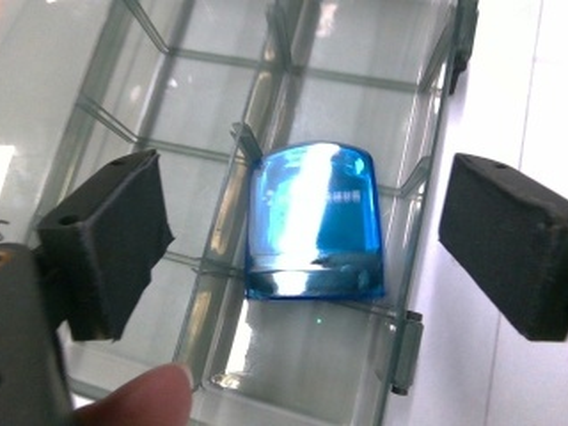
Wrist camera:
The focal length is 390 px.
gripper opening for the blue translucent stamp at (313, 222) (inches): 2.0
